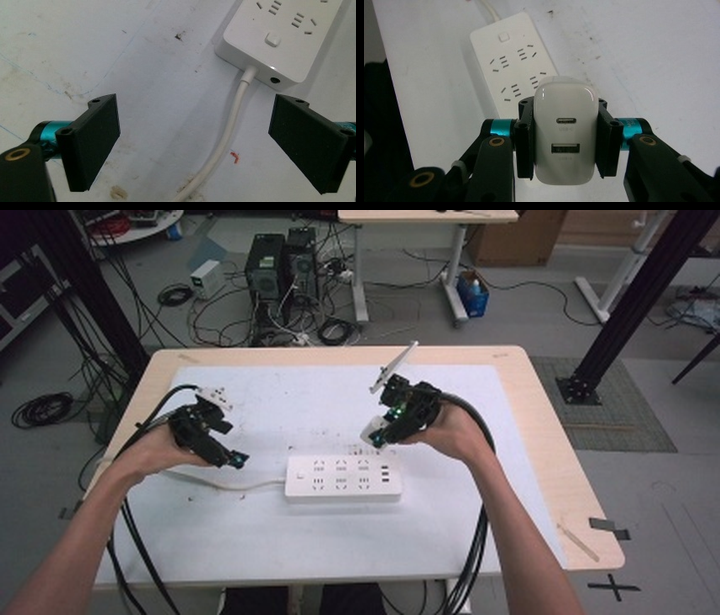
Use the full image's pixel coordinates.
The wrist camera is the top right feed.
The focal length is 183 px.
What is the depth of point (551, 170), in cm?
9.1
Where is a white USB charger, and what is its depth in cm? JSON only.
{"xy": [563, 129], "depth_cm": 8.7}
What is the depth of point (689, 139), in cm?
23.4
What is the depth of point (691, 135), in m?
0.235
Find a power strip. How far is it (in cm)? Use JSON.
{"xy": [512, 63], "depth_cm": 23.5}
